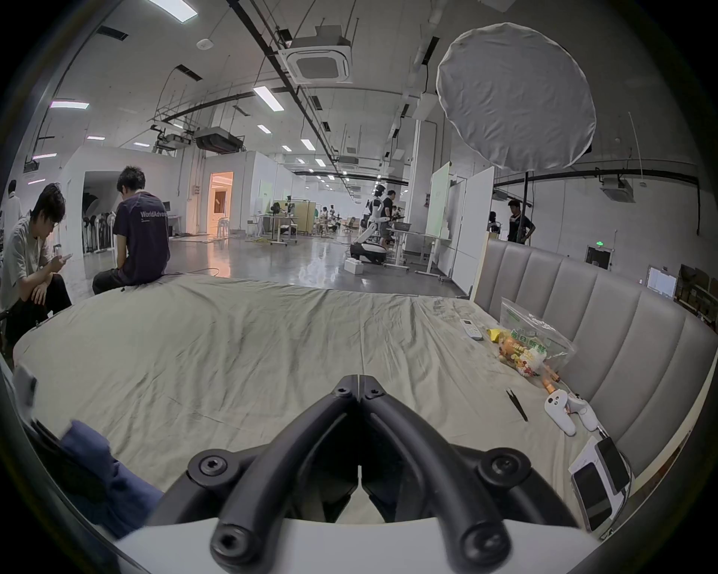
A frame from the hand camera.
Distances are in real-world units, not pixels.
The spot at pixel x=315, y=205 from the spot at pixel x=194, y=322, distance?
Approximately 259.9 inches.
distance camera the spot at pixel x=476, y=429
Approximately 12.4 inches.
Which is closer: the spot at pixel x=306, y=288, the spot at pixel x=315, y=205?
The spot at pixel x=306, y=288.
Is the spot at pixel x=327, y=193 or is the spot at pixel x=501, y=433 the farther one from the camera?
The spot at pixel x=327, y=193.
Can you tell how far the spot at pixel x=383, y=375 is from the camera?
Approximately 18.4 inches.
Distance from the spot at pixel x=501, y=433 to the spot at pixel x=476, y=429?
Approximately 2.3 inches.
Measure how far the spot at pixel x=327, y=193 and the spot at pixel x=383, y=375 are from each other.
Approximately 280.5 inches.
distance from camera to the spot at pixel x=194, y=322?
Approximately 21.3 inches.
